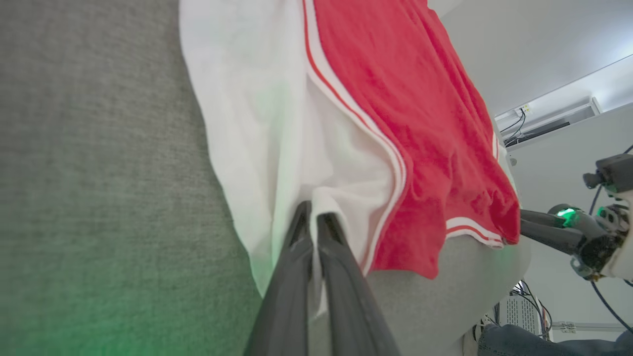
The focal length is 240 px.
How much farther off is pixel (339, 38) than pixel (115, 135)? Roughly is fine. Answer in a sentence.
Measured from the camera, pixel (339, 38) sits behind pixel (115, 135) by 7 cm.
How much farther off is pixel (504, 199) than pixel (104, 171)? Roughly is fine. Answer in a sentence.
Measured from the camera, pixel (504, 199) sits behind pixel (104, 171) by 18 cm.
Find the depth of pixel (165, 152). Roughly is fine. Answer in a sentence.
The camera sees pixel (165, 152) at a depth of 9 cm.
